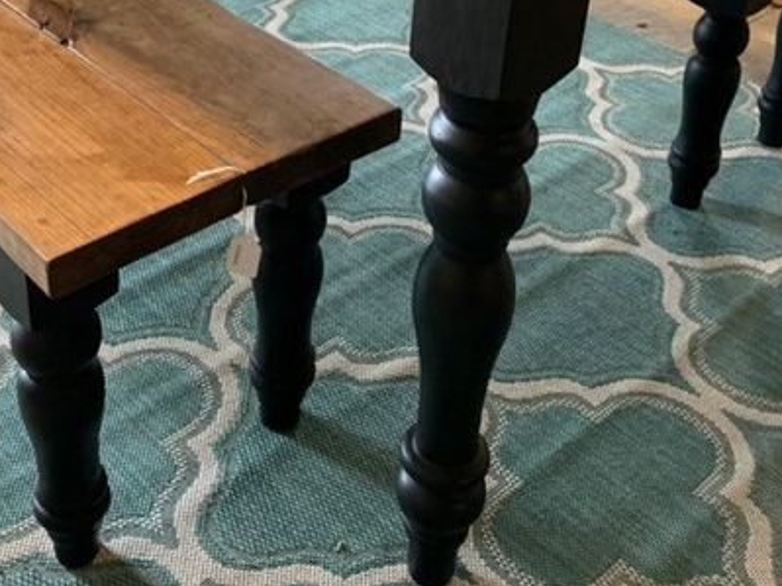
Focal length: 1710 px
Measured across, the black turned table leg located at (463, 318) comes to 0.3ft.
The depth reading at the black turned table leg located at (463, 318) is 5.6ft.
